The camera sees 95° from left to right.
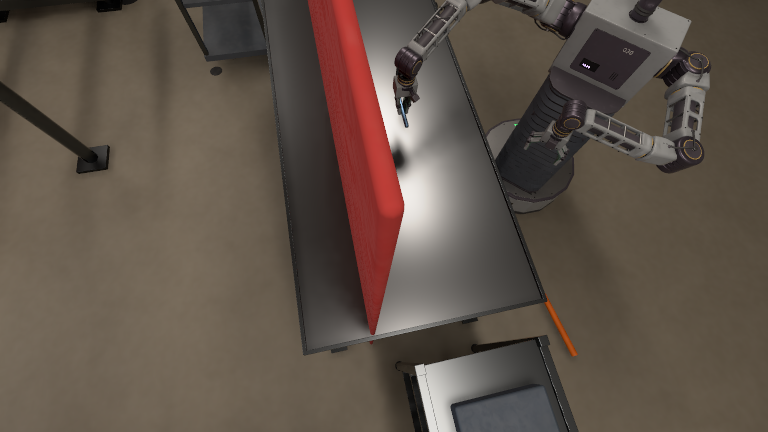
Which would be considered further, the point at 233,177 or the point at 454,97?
the point at 233,177

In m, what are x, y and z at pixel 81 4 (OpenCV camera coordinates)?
(-2.461, -1.720, 2.878)

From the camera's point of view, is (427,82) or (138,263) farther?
(138,263)

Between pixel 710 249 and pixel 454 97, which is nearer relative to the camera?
pixel 454 97

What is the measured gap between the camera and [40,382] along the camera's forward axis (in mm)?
1851

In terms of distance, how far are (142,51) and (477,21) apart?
8.806 ft

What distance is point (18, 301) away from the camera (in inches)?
78.65

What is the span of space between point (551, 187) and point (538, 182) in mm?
179

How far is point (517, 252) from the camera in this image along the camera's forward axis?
136.1cm

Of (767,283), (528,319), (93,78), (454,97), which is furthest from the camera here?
(93,78)

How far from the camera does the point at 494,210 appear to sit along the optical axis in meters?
1.424

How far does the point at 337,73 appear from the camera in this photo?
369mm

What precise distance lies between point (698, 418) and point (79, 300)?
3.486 meters

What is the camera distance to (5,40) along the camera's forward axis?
270.5 centimetres

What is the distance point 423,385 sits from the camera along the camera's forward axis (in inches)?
45.76

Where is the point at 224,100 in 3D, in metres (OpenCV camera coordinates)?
(-1.161, -0.841, 2.575)

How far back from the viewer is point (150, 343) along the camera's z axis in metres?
1.943

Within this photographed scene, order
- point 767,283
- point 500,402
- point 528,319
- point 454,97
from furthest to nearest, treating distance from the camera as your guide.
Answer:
point 767,283, point 528,319, point 454,97, point 500,402

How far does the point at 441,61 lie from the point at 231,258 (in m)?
1.622

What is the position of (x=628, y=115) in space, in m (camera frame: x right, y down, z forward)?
(1.845, -0.759, 2.670)

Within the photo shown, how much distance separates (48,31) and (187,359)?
282.9 cm

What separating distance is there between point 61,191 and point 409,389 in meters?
2.458

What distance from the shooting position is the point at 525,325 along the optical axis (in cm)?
205.8
